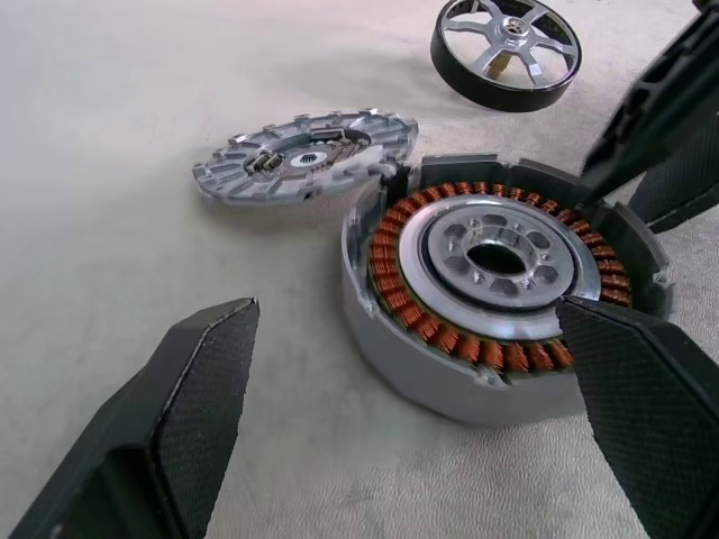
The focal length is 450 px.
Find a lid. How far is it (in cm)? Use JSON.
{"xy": [302, 164], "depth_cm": 14.8}
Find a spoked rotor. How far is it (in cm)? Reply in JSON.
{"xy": [509, 51], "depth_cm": 19.1}
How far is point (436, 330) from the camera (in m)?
0.101
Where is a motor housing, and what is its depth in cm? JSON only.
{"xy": [495, 304], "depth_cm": 10.5}
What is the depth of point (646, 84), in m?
0.118
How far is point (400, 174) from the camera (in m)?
0.134
